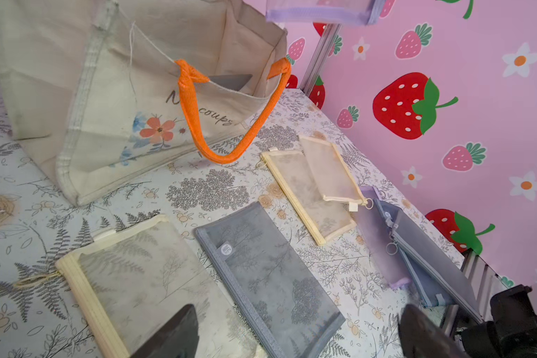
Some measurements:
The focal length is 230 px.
How far the fingers are from the purple pouch at [374, 230]? [centimetres] A rough figure will do. Write numbers in words.
forty-three centimetres
How far the fingers are from the grey-lilac pouch at [295, 318]? [centimetres] A rough figure will do. Write numbers in words.
twenty-seven centimetres
How far the fingers are from the canvas bag at [94, 26]? [centimetres] A rough figure will do. Write numbers in words.
twenty-six centimetres
